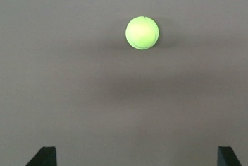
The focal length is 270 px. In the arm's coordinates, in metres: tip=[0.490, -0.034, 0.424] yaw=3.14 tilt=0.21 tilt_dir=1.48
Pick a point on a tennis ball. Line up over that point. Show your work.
Tennis ball: pixel (142, 32)
Where the gripper would land: (153, 22)
Offset right in the image ≈ -0.020 m
Offset up in the image ≈ -0.015 m
Image right, in the arm's axes = (cos(yaw), sin(yaw)) = (cos(3.14), sin(3.14)) = (-1.000, 0.002)
Image up, in the arm's axes = (-sin(yaw), cos(yaw)) = (-0.002, -1.000)
Move = offset right × image right + offset up × image up = -0.020 × (-1.000, 0.002) + (-0.015) × (-0.002, -1.000) = (0.020, 0.015) m
Goal = tip + move = (0.490, -0.034) + (0.020, 0.015) = (0.510, -0.019) m
Distance to move = √(0.020² + 0.015²) = 0.025 m
Lined up before the move (within 0.02 m)? 0.025 ≥ 0.02, so no
